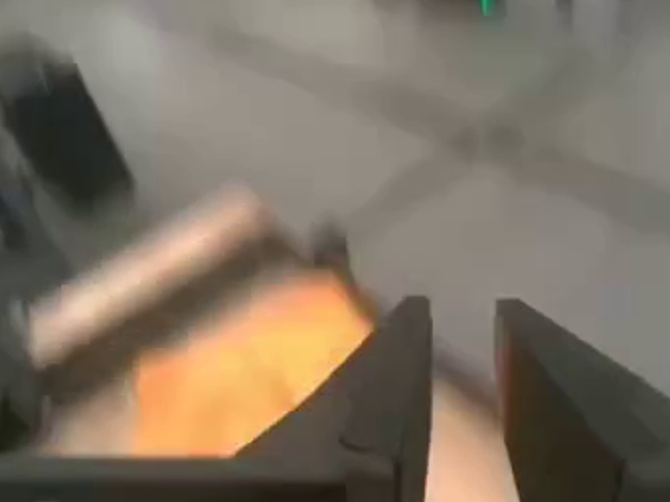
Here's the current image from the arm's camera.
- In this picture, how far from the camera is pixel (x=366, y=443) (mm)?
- About 63 millimeters
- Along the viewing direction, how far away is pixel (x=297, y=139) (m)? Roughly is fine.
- About 2.52 meters
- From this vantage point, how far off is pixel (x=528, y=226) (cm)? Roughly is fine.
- About 189 centimeters
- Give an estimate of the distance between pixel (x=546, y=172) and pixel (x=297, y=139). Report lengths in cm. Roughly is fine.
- About 98 centimeters
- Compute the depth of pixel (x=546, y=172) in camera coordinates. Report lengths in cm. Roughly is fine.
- About 204 centimeters
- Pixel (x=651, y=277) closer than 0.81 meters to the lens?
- No
